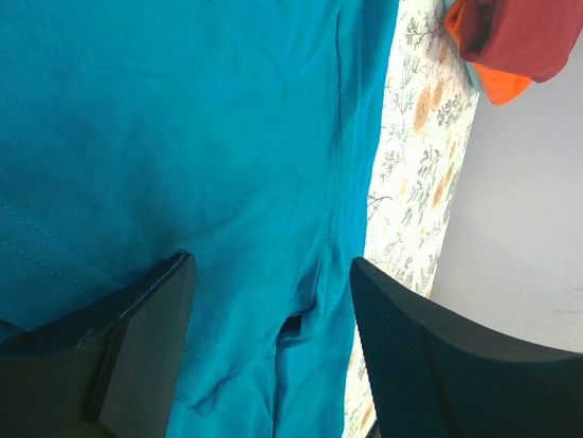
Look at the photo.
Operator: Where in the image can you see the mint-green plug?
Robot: Not visible
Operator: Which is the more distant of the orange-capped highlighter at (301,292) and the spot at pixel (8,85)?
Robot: Orange-capped highlighter not visible
Operator: I'd like the distance from the camera to the blue t-shirt at (155,114). Use millimetres. No need to be exact. Spell it out.
Robot: One hundred seventeen millimetres
Operator: The spot at pixel (447,139) and the spot at pixel (361,32): which is further from the camera?
Robot: The spot at pixel (447,139)
